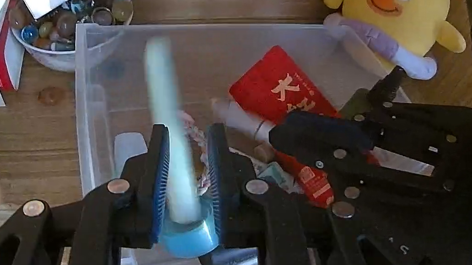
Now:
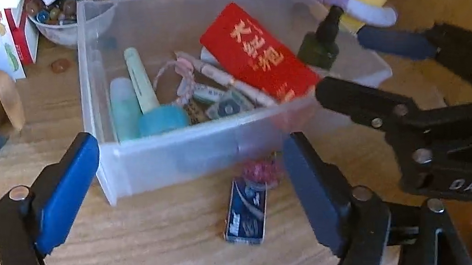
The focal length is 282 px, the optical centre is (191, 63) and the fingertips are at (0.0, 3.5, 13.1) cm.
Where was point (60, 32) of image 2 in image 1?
[52, 57]
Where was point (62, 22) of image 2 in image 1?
[55, 46]
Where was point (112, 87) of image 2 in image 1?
[118, 143]
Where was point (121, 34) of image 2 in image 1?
[131, 60]
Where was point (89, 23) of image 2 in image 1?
[91, 52]
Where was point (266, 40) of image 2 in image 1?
[317, 103]
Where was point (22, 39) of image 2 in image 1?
[1, 62]
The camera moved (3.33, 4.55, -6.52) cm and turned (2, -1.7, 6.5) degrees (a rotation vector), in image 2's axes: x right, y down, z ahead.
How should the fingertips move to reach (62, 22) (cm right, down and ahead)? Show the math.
In image 1: (55, 46)
Lens distortion: noticeable, but triangulation still works here
With the camera's turn undone = (55, 46) rotated by (-2, 1.7, -6.5) degrees = (65, 71)
Disparity in y = 71 - 22 = 49 px
Pixels from centre = 71 - 63 = 8 px
Depth = (focal length * move down - pixels from centre * move ahead) / disparity = (282 * 4.55 - 8 * (-6.52)) / 49 = (1283.1 - (-52.16)) / 49 = 1335.26 / 49 = 27.3 cm
Right of the camera ≈ -13.5 cm
Down from the camera ≈ -4.3 cm
Offset = (right, down, depth) - fingertips = (-13.5, -4.3, 27.3) - (0.0, 3.5, 13.1) = (-13.5, -7.8, 14.2) cm
Between the fingers? no
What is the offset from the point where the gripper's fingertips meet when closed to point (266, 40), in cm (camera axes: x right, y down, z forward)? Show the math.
In image 1: (317, 103)
Lens distortion: too large to triangulate
Depth ≈ 25.2 cm
Right of the camera ≈ 6.9 cm
Down from the camera ≈ -2.1 cm
Offset = (right, down, depth) - fingertips = (6.9, -2.1, 25.2) - (0.0, 3.5, 13.1) = (6.9, -5.6, 12.1) cm
Between the fingers? no
